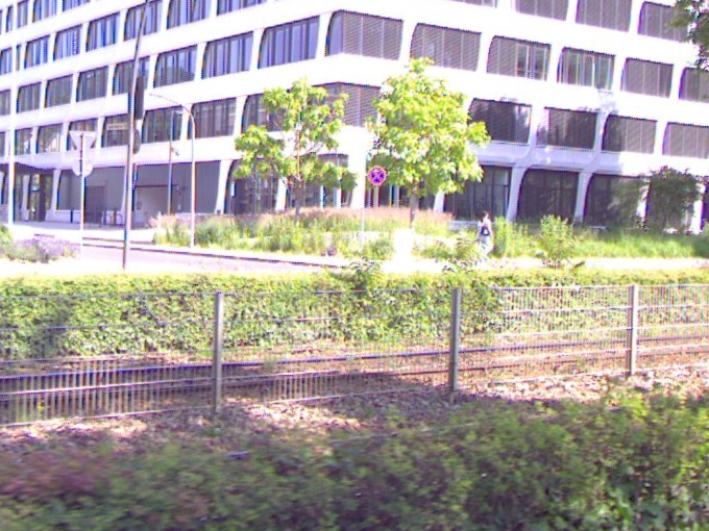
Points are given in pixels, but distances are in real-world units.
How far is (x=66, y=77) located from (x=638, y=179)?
4216 centimetres

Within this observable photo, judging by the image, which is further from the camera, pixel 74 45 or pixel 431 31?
pixel 74 45

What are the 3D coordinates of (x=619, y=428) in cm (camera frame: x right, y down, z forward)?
(97, 59, 422)

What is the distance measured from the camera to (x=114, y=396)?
7.64m

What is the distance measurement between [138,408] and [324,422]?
1.32 metres

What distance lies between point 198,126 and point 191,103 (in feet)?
5.61

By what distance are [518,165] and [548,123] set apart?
10.6 feet

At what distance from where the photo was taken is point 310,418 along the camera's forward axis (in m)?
7.45

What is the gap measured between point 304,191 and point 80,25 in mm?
29234

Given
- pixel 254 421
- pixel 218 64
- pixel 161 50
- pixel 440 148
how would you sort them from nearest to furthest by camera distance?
pixel 254 421, pixel 440 148, pixel 218 64, pixel 161 50

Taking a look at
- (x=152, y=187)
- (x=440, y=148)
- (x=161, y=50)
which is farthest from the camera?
(x=152, y=187)

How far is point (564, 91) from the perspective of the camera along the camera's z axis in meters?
64.5

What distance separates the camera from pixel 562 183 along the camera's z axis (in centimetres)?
6512

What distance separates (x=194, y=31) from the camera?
6206 cm

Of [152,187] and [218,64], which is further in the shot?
[152,187]

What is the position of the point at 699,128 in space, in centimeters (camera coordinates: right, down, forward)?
(2207, -874, 7419)

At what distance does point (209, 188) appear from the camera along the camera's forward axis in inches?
2424

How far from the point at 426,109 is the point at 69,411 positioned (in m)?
34.8

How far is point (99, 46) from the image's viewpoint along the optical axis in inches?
2811

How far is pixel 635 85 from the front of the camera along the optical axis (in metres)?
68.9

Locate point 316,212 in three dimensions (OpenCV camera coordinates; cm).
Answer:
(-153, -191, 3935)

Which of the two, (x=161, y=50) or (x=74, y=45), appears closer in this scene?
(x=161, y=50)

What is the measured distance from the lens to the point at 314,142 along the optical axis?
5374 cm
